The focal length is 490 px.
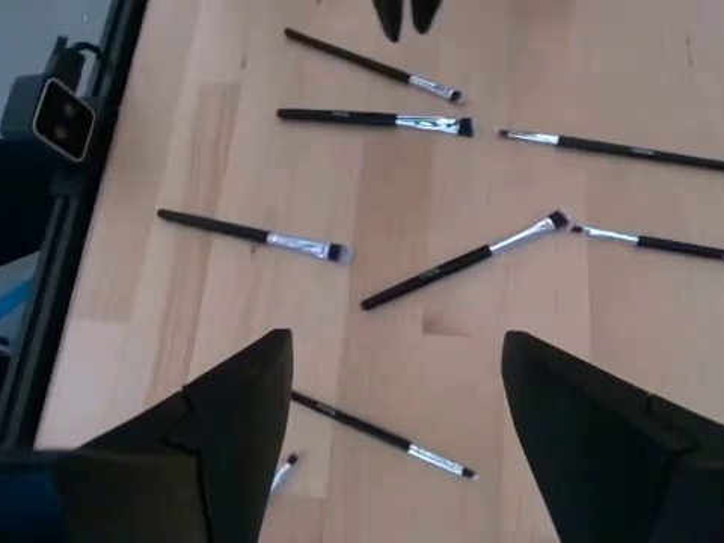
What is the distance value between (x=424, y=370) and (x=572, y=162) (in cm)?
15.9

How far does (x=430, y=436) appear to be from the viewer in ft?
0.898

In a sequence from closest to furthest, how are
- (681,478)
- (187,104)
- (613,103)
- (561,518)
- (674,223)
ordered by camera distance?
(681,478) → (561,518) → (674,223) → (613,103) → (187,104)

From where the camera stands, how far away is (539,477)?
0.090 metres

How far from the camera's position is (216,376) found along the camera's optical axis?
7.9 cm

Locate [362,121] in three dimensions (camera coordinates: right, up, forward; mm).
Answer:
(0, 101, 328)

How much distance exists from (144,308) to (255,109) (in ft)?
0.516

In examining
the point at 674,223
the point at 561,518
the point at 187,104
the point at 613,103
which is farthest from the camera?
the point at 187,104

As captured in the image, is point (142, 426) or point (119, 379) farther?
point (119, 379)

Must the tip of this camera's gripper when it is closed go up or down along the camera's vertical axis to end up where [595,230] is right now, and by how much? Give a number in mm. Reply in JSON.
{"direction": "up", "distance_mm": 43}

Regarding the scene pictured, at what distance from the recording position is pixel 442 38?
0.343 m

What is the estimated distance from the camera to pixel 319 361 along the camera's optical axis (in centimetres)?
29.3

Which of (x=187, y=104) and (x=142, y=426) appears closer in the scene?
(x=142, y=426)

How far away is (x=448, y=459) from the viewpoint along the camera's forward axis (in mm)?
269

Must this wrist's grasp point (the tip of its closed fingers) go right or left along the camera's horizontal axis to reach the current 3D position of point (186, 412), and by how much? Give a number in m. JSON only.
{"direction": "left", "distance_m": 0.033}

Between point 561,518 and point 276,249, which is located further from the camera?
point 276,249

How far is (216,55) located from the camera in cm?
36.4

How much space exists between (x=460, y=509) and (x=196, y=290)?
20.4 cm

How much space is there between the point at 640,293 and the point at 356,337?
165 mm

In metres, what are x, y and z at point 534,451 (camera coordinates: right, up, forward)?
(0.032, -0.034, 0.092)

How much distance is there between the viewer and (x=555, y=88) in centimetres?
32.2

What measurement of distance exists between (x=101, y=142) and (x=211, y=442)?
35.5 cm

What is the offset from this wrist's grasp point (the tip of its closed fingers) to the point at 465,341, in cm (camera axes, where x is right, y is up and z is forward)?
(5.0, -2.3, 17.6)

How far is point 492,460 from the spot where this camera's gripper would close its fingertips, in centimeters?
18.9

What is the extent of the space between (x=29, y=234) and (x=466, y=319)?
32.9cm

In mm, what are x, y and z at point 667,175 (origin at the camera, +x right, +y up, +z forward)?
(185, 58, 297)

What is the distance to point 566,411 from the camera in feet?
0.265
